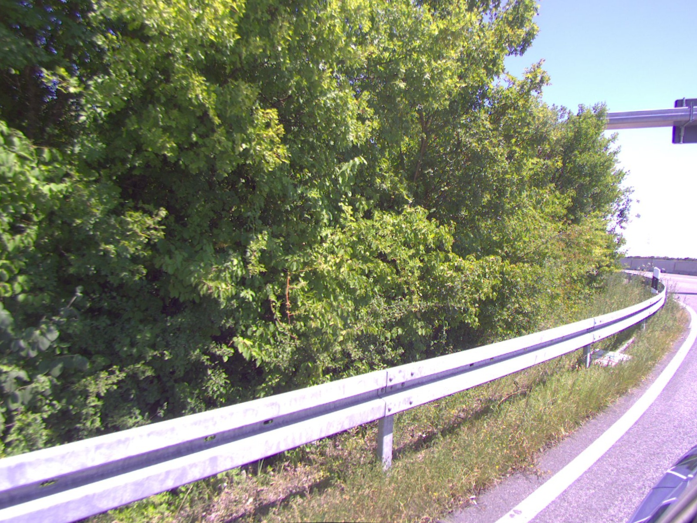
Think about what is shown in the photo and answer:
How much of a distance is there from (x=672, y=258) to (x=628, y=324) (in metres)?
43.6

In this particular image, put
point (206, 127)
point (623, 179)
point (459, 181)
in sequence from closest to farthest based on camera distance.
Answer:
point (206, 127) → point (459, 181) → point (623, 179)

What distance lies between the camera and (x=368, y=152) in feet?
13.8

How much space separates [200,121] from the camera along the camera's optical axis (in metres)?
2.57

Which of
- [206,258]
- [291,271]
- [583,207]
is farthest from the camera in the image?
[583,207]

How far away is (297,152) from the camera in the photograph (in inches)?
133

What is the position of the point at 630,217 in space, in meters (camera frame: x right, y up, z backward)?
(10.13, 1.52, -15.92)

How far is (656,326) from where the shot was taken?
28.3ft

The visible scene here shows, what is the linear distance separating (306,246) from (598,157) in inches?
520

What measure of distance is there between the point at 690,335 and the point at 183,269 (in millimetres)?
9954

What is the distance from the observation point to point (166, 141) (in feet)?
7.73

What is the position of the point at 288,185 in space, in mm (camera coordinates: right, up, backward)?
(-528, 642, -3753)

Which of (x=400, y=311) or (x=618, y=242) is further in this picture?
(x=618, y=242)

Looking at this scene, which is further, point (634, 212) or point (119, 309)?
point (634, 212)

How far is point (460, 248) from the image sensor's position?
18.1ft

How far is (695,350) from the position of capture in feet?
24.3

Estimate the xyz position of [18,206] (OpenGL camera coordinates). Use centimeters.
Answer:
(-191, 31, -243)

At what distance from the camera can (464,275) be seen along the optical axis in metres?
4.28

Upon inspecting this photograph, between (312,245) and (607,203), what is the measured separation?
14.4 m

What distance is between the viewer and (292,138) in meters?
3.04

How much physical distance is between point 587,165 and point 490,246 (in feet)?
31.4

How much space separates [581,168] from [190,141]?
46.6 feet
